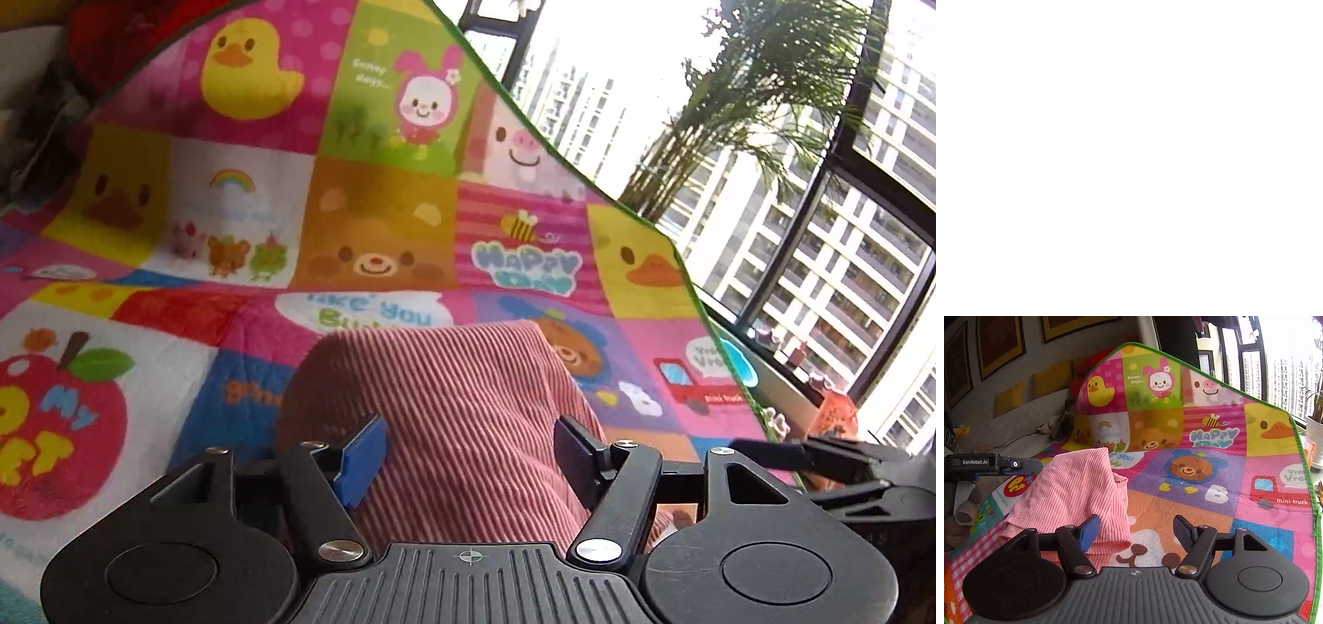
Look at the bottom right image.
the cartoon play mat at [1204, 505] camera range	9.7 in
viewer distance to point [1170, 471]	13.4 in
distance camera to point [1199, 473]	12.4 in
